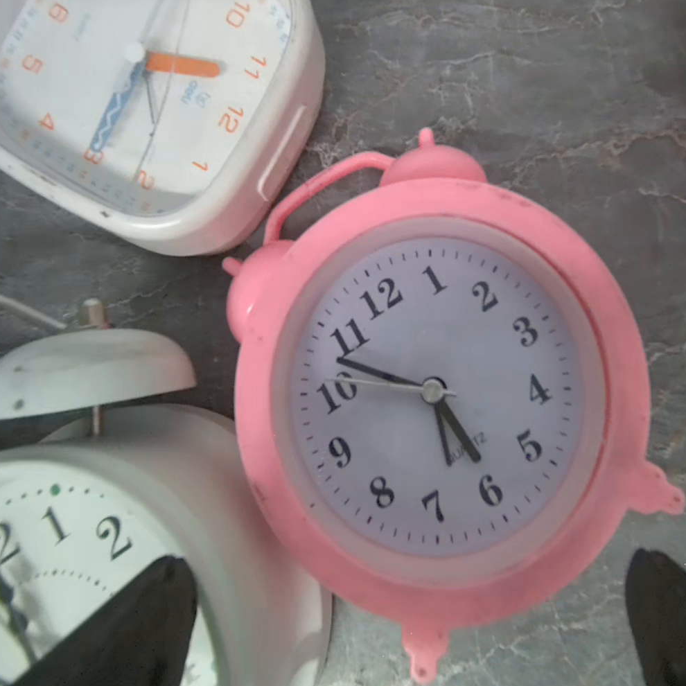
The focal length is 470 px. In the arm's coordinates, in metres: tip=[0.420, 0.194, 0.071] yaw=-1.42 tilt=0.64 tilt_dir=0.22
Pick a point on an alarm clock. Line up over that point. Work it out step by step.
Alarm clock: pixel (444, 381)
Spot straight below the gripper: (417, 540)
Error right in the image ≈ 0.007 m
Error up in the image ≈ 0.038 m
Image right, in the arm's axes = (cos(yaw), sin(yaw)) = (cos(-1.42), sin(-1.42)) = (0.150, -0.989)
Image up, in the arm's axes = (-sin(yaw), cos(yaw)) = (0.989, 0.150)
Move = error right · image right + error up · image up = 0.007 · (0.150, -0.989) + 0.038 · (0.989, 0.150) = (0.039, -0.001) m
Goal = tip + move = (0.420, 0.194) + (0.039, -0.001) = (0.459, 0.193) m
Length of the move = √(0.039² + (-0.001)²) = 0.039 m
Already lined up (within 0.02 m)? 0.039 ≥ 0.02, so no
